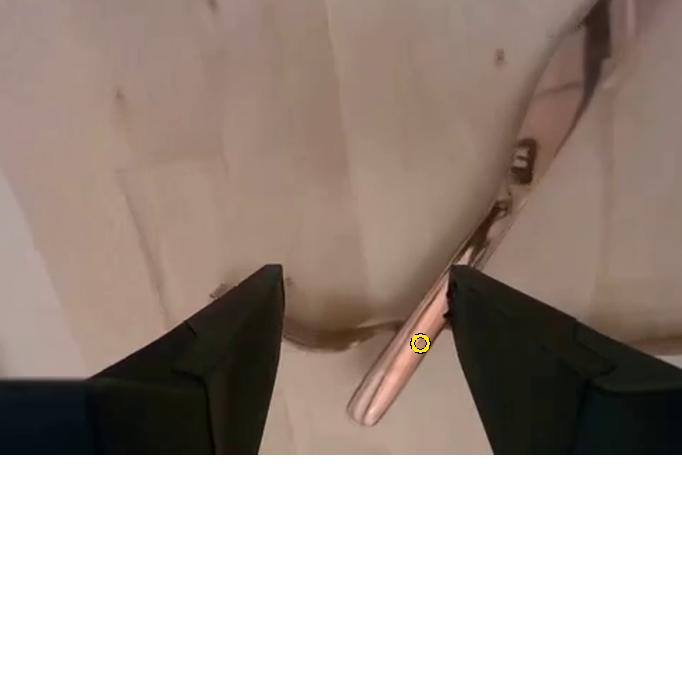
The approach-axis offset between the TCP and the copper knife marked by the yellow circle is 5.9 cm.
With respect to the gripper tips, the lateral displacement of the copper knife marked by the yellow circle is 2.6 cm to the right.
